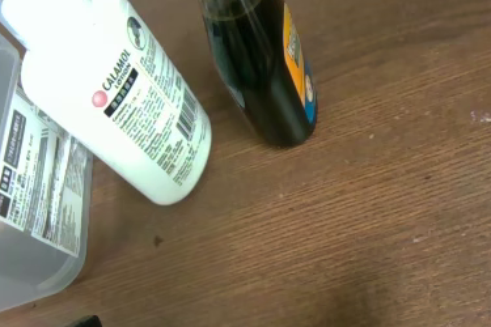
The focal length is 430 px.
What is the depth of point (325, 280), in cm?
19.0
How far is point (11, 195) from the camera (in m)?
0.184
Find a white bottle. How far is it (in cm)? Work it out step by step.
Location: (101, 79)
Edge pixels: (40, 105), (147, 27)
Size in pixels = sqrt((147 - 40)^2 + (105 - 27)^2) = 132 px
Real size: about 5.3 cm
Depth = focal length * real size / size in pixels = 430 * 5.3 / 132 = 17.3 cm
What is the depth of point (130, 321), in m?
0.203
